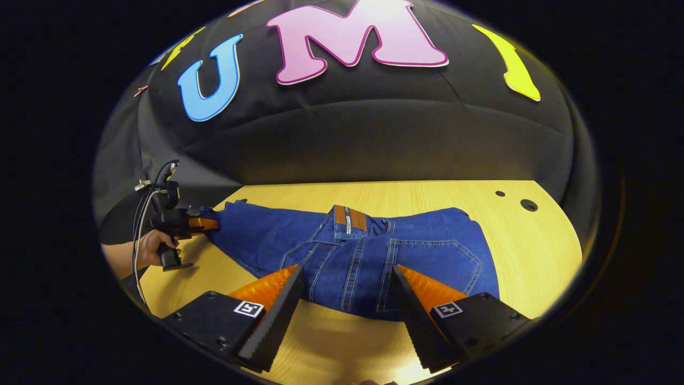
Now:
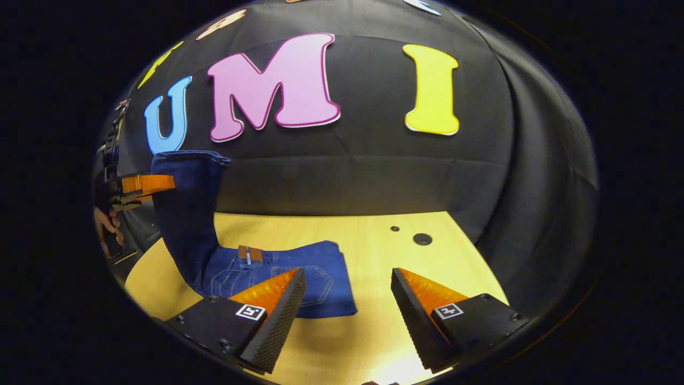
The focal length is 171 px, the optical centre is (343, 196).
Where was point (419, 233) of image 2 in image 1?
[524, 199]
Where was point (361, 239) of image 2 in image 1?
[473, 205]
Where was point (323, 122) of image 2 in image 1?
[432, 64]
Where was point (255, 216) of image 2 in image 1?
[328, 184]
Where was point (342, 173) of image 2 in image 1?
[452, 124]
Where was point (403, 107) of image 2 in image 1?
[500, 67]
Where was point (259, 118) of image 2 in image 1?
[350, 54]
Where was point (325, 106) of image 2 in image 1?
[431, 51]
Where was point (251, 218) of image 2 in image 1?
[323, 186]
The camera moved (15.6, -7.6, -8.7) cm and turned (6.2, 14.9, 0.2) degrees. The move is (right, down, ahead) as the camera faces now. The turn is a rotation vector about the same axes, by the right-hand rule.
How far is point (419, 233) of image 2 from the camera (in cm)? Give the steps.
Same point in image 1: (524, 199)
Lens distortion: too large to triangulate
Depth ≈ 43.7 cm
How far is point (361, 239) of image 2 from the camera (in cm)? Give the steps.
Same point in image 1: (473, 205)
Lens distortion: too large to triangulate
Depth ≈ 45.2 cm
